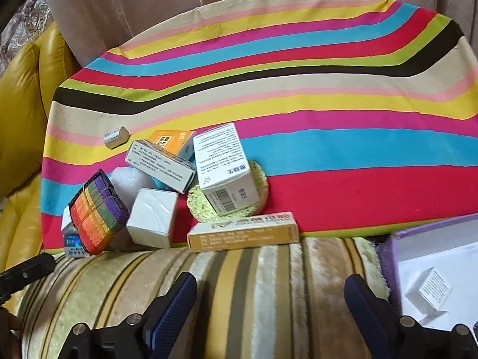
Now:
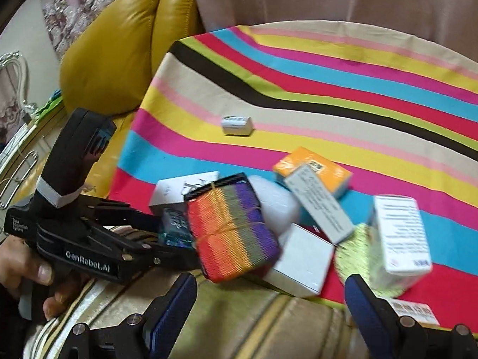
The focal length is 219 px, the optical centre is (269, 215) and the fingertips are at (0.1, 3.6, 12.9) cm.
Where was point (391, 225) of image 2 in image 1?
[206, 152]
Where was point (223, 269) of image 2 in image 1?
[94, 241]
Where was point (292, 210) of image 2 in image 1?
[141, 179]
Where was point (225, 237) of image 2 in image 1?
[90, 217]
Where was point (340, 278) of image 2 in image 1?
[194, 218]
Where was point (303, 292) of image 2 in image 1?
[159, 239]
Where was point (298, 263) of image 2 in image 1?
[146, 215]
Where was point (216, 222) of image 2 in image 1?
[85, 210]
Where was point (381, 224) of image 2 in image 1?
[197, 155]
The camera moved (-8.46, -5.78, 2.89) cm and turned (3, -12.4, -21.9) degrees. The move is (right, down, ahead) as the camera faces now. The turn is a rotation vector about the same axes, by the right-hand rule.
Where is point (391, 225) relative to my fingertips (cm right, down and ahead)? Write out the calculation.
Match in image 1: (206, 152)
Lens distortion: too large to triangulate
Depth by eye ≈ 14.4 cm
Right of the camera ≈ 9.1 cm
Down from the camera ≈ 0.7 cm
Offset = (right, down, depth) - fingertips = (9.1, 0.7, 14.4) - (0.1, 3.6, 12.9) = (9.0, -2.9, 1.5) cm
Would the fingertips close on that exact spot? no
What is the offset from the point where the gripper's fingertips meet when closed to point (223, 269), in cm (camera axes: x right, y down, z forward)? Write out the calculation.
Match in image 1: (94, 241)
Lens distortion: too large to triangulate
Depth by eye ≈ 14.0 cm
Right of the camera ≈ -3.1 cm
Down from the camera ≈ 3.6 cm
Offset = (right, down, depth) - fingertips = (-3.1, 3.6, 14.0) - (0.1, 3.6, 12.9) = (-3.2, 0.0, 1.1) cm
Would the fingertips close on that exact spot? maybe
